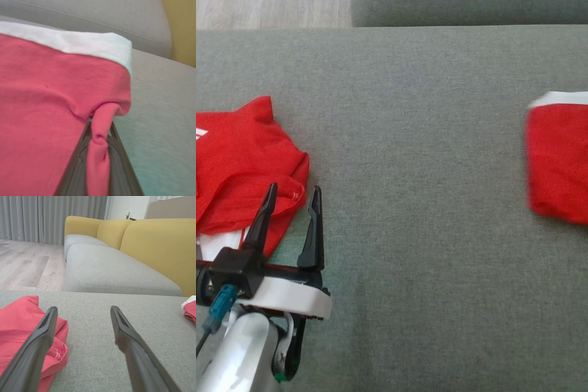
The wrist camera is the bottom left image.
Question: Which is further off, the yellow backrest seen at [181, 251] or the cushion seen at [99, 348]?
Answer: the yellow backrest

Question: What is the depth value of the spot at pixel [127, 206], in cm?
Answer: approx. 217.6cm

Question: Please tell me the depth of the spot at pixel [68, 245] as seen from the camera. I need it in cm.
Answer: approx. 179.9cm

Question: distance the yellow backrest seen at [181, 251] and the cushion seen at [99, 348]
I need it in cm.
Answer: approx. 83.4cm

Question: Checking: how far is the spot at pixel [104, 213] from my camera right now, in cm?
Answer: approx. 328.3cm

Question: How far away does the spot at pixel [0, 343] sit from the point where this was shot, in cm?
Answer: approx. 13.3cm

